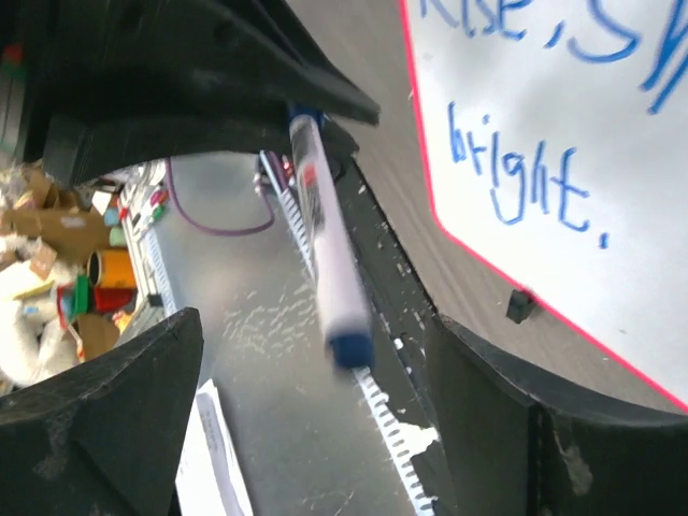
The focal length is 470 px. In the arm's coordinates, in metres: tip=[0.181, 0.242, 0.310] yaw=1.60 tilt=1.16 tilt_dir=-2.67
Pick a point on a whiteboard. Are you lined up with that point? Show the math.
Whiteboard: at (601, 102)
Spot straight below the gripper: (573, 314)
Error right in the image ≈ 0.056 m
Error up in the image ≈ 0.098 m
Image right, in the arm's axes = (cos(yaw), sin(yaw)) = (cos(1.60), sin(1.60)) = (-0.029, 1.000)
Image up, in the arm's axes = (-sin(yaw), cos(yaw)) = (-1.000, -0.029)
Move = error right × image right + error up × image up = 0.056 × (-0.029, 1.000) + 0.098 × (-1.000, -0.029) = (-0.100, 0.053) m
New position = tip + move = (0.181, 0.242) + (-0.100, 0.053) = (0.081, 0.295) m
Distance to move = √((-0.100)² + 0.053²) = 0.113 m
Lined up (within 0.02 m)? 0.113 ≥ 0.02, so no
